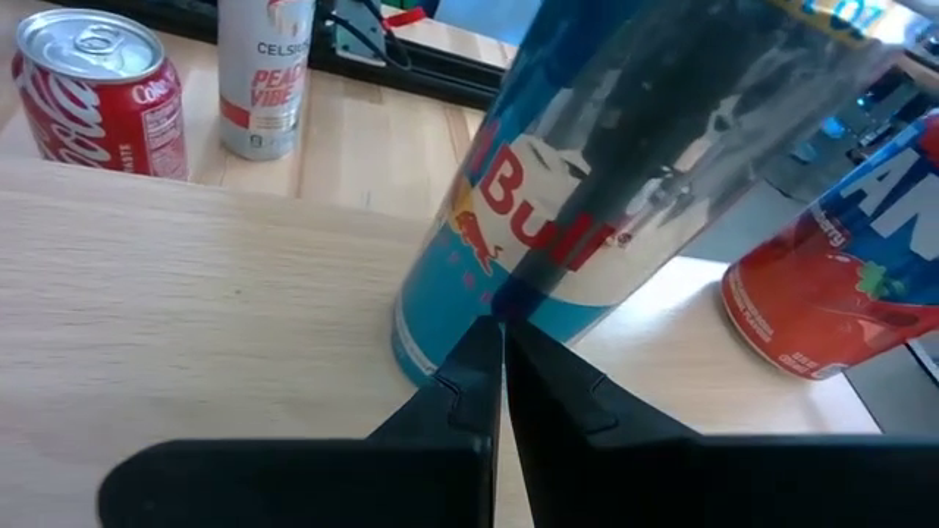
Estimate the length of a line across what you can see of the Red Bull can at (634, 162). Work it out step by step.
Actual size ≈ 5.2 cm
Opposite edges: (526, 38), (697, 233)
Size in the image = √((697 - 526)² + (233 - 38)²) = 259 px
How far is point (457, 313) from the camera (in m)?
0.122
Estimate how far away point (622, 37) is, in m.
0.076
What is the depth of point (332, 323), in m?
0.152
